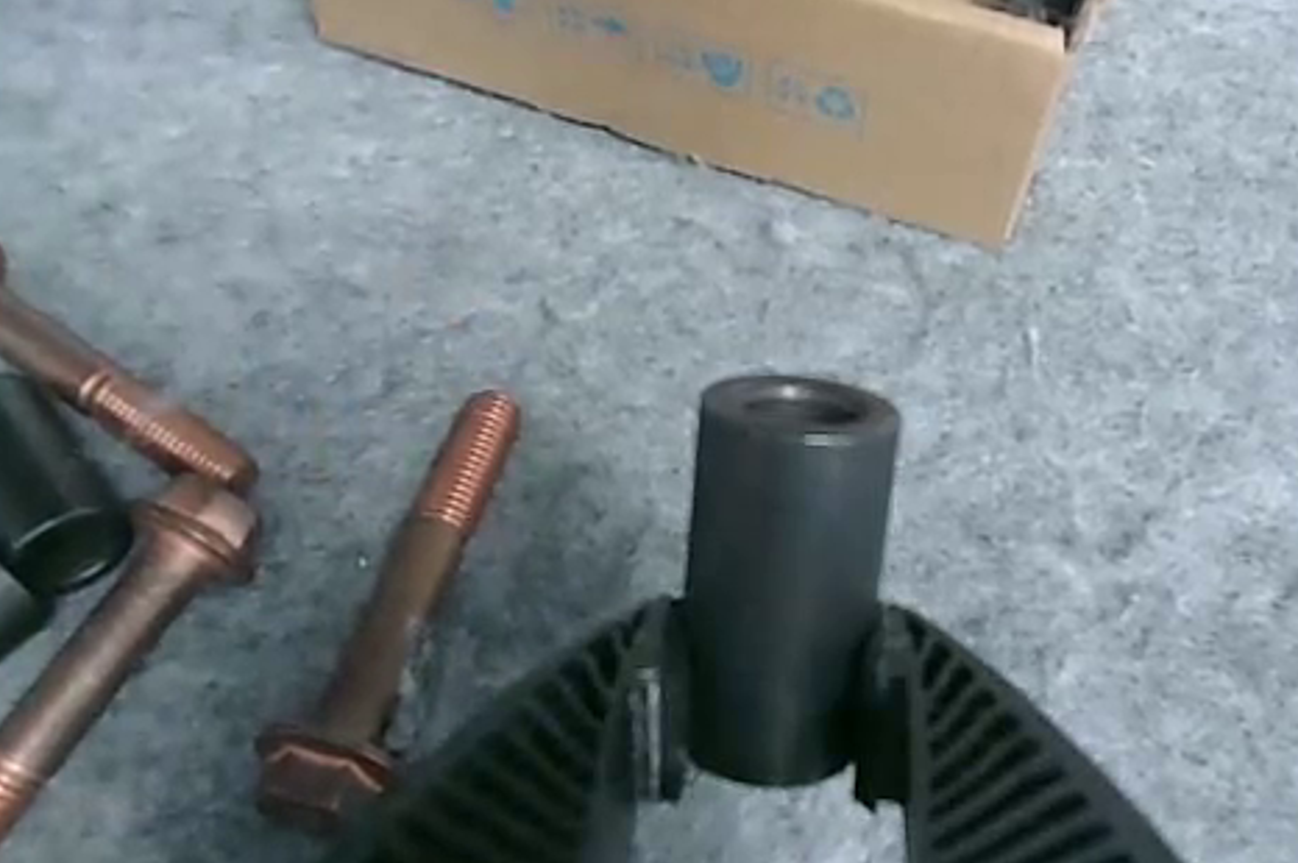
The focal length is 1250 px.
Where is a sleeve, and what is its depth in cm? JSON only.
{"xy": [789, 521], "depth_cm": 10.9}
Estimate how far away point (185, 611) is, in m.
0.191
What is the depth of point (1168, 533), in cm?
21.4
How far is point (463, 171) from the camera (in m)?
0.249
